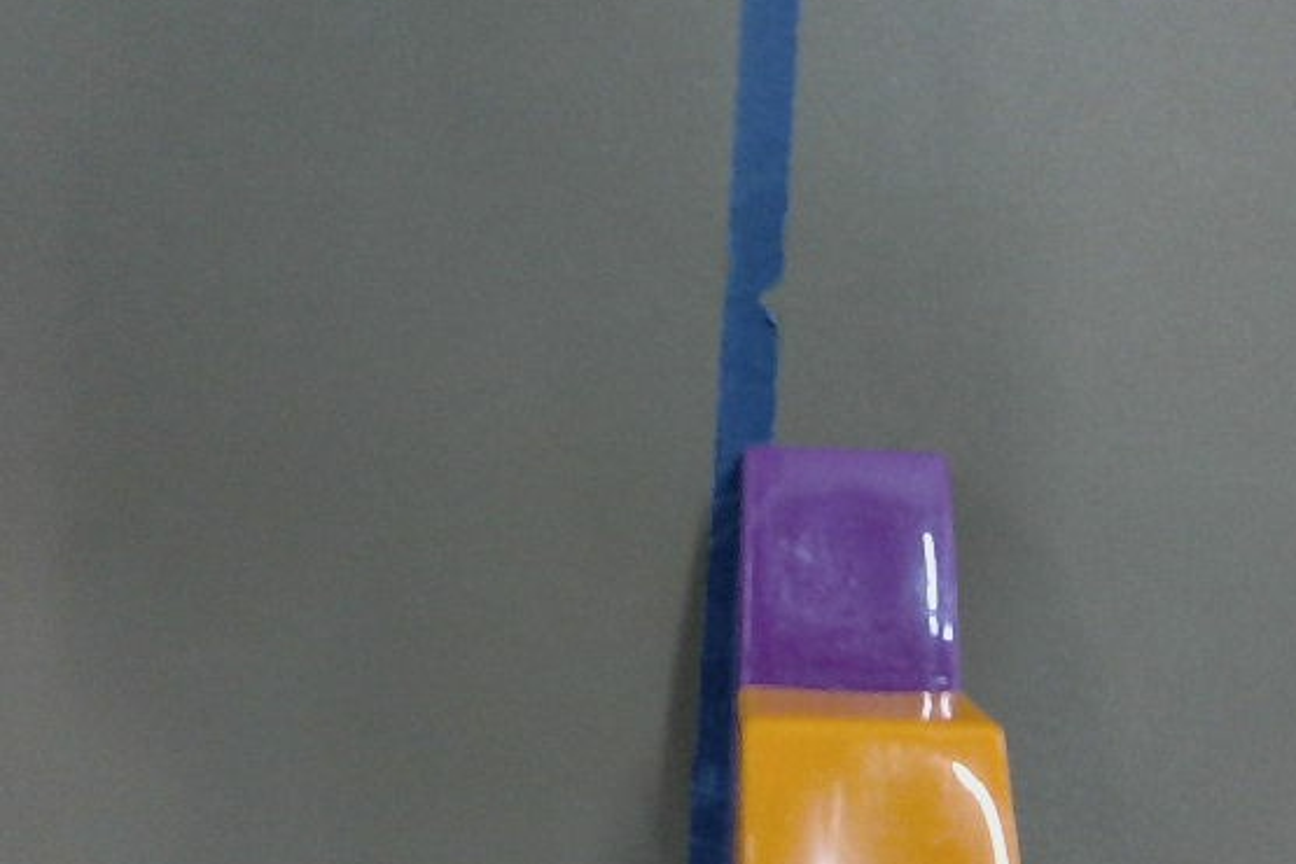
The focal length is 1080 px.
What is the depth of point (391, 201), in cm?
18.3
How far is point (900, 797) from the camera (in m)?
0.126
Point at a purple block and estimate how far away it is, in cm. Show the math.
Position in the image: (848, 531)
Endpoints: (741, 568), (953, 568)
Span in pixels = 953 - 741 = 212 px
Real span ≈ 3.3 cm
Distance from the camera = focal length · real span / span in pixels = 1080 · 3.3 / 212 = 16.8 cm
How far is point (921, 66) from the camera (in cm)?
18.5
